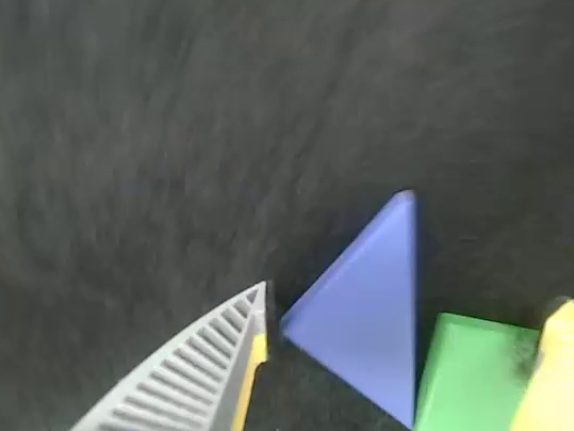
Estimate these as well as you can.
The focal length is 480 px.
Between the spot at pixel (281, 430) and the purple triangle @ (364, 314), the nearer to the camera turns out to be the purple triangle @ (364, 314).
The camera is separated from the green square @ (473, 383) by 13 centimetres.
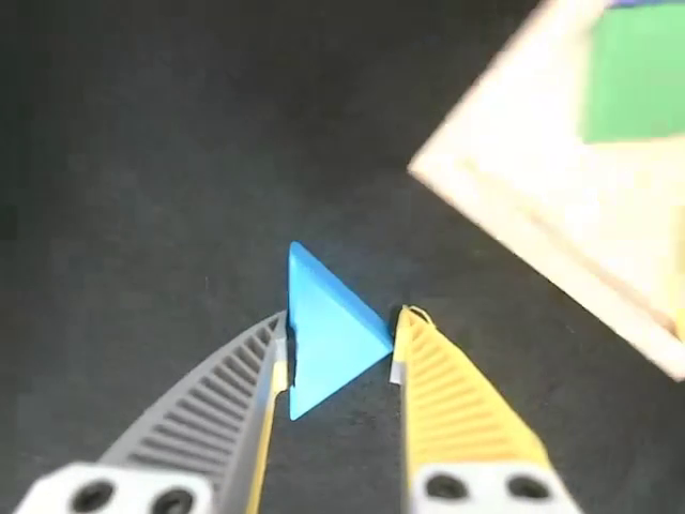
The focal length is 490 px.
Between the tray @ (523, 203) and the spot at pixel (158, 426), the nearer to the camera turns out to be the spot at pixel (158, 426).
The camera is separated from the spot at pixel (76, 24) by 15 centimetres.
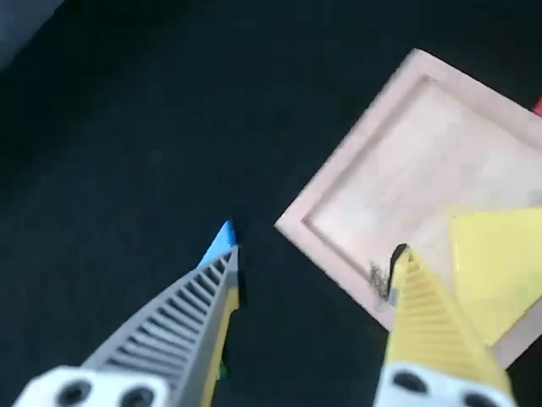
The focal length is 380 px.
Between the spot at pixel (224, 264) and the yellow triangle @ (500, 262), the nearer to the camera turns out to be the spot at pixel (224, 264).
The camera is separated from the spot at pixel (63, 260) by 26 centimetres.
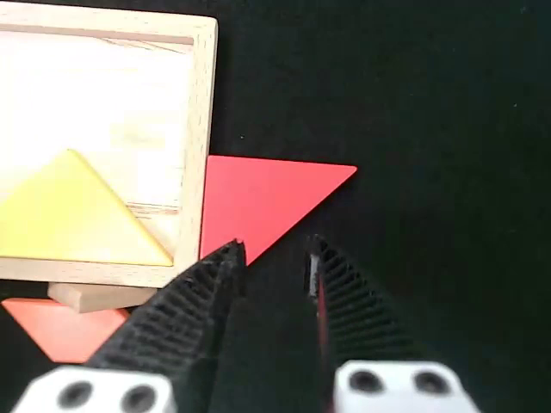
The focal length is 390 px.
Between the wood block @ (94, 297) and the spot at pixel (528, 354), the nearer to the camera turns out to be the wood block @ (94, 297).
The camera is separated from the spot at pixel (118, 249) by 18 centimetres.
